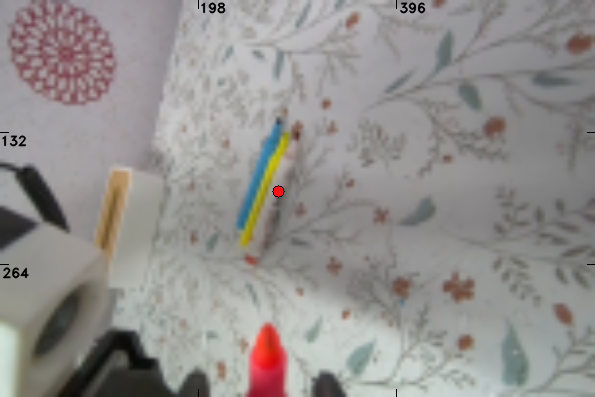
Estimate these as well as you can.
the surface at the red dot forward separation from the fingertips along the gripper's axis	23.6 cm
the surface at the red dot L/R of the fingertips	right
